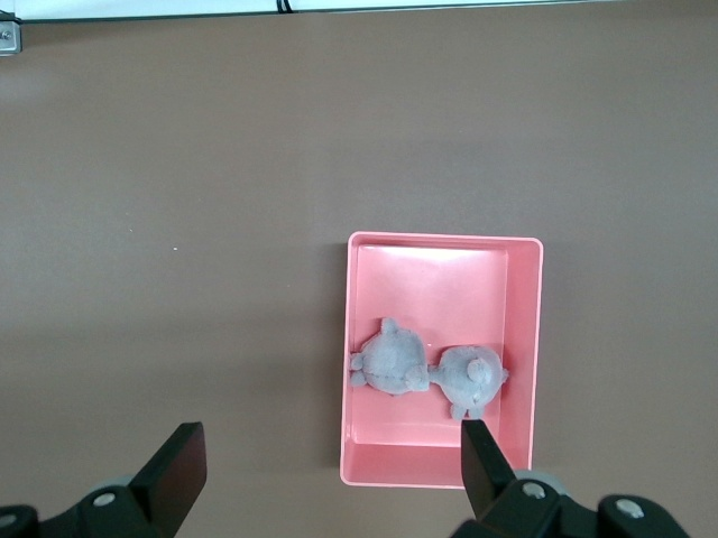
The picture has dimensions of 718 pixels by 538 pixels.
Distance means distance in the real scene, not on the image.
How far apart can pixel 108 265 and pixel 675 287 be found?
83.5 centimetres

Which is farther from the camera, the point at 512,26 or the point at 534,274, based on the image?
the point at 512,26

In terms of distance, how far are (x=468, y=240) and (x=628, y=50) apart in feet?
1.227

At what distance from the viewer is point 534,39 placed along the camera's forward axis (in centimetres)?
61.8

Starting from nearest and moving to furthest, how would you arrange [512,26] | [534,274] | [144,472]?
[144,472] < [534,274] < [512,26]

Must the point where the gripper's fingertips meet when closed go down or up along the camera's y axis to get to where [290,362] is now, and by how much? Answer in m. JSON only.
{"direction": "down", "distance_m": 0.076}

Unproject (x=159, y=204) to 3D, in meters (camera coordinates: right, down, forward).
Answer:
(-0.296, -0.097, 0.633)

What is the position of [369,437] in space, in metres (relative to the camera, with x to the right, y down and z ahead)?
(0.012, 0.248, 0.644)

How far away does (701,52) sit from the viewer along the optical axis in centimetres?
61.6

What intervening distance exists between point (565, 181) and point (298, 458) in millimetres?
567

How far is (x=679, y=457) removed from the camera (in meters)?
0.639

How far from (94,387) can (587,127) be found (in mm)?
820

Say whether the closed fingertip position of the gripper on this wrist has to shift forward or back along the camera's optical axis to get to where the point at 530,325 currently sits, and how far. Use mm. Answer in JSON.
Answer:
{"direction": "forward", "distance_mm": 396}

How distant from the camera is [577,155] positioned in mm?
624

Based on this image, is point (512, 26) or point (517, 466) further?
point (512, 26)

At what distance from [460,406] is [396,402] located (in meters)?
0.097

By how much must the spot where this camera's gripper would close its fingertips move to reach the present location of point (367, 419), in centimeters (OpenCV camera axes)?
(1.9, 16.1, 47.9)

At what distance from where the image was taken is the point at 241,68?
62.4cm

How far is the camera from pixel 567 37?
0.618 m

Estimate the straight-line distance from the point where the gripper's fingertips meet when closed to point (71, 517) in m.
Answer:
0.085

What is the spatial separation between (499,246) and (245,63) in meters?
0.448

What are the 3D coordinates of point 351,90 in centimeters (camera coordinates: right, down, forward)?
(-1.4, -26.1, 62.4)

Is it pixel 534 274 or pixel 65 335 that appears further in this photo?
pixel 65 335

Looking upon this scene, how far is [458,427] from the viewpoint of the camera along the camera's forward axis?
64.2 centimetres

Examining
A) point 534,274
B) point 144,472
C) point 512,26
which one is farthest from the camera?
point 512,26

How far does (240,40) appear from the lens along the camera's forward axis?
2.043ft

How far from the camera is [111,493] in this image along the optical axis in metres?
0.106
